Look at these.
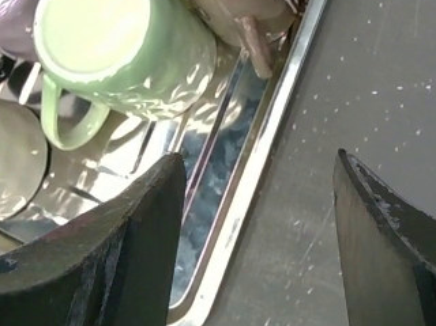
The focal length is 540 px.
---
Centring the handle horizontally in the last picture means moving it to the right.
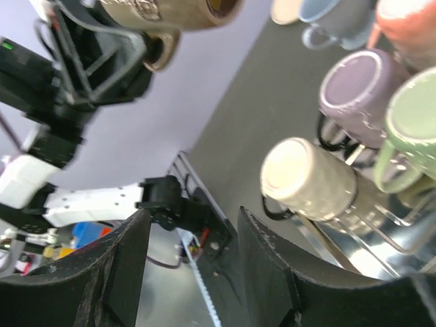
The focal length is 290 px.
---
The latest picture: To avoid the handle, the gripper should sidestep left.
